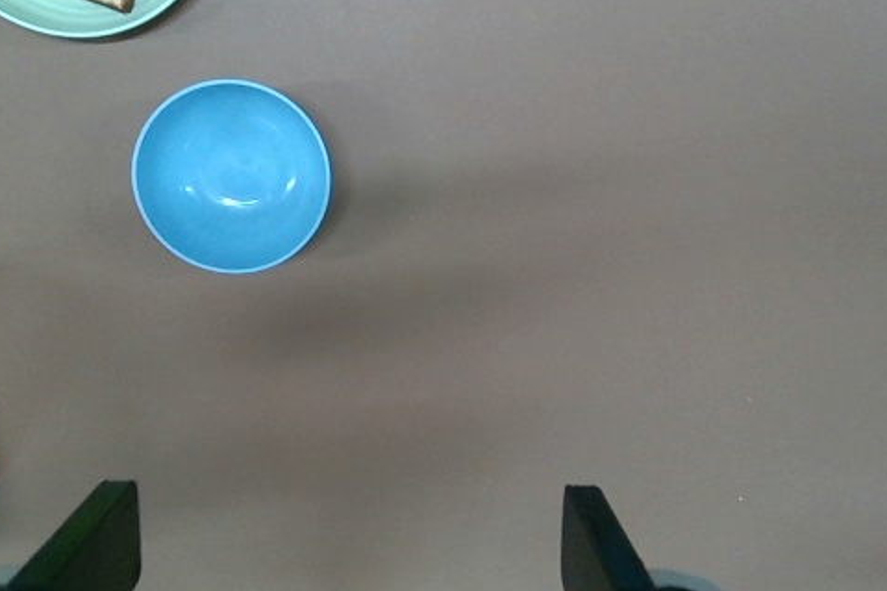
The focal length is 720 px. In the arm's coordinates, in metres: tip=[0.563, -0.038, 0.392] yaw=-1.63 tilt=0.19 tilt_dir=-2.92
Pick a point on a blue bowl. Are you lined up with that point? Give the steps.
Blue bowl: at (232, 182)
Where the gripper would land: (358, 172)
Error right in the image ≈ -0.092 m
Error up in the image ≈ 0.000 m
Image right, in the arm's axes = (cos(yaw), sin(yaw)) = (cos(-1.63), sin(-1.63)) = (-0.059, -0.998)
Image up, in the arm's axes = (-sin(yaw), cos(yaw)) = (0.998, -0.059)
Move = error right · image right + error up · image up = -0.092 · (-0.059, -0.998) + 0.000 · (0.998, -0.059) = (0.005, 0.092) m
New position = tip + move = (0.563, -0.038) + (0.005, 0.092) = (0.568, 0.054) m
Distance to move = √(0.005² + 0.092²) = 0.092 m
Lined up (within 0.02 m)? 0.092 ≥ 0.02, so no
